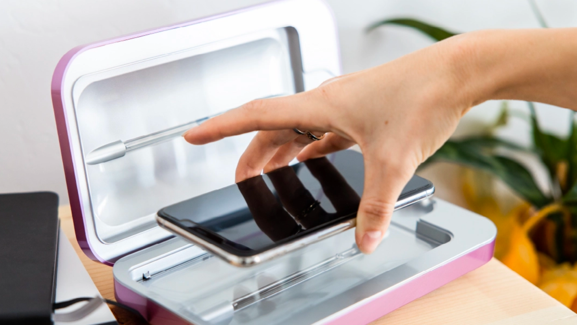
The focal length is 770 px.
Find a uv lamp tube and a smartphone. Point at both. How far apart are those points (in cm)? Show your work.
Uv lamp tube: at (143, 141), depth ≈ 43.4 cm
Smartphone: at (278, 210), depth ≈ 39.6 cm
Offset in the image plane ≈ 8.5 cm
Depth offset = 43.4 - 39.6 = 3.8 cm
Straight-line distance = √(offset in the image plane² + depth offset²) = √(8.5² + 3.8²) = 9.3 cm
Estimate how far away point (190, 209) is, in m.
0.391
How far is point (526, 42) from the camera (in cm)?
36.9
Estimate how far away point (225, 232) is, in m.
0.372
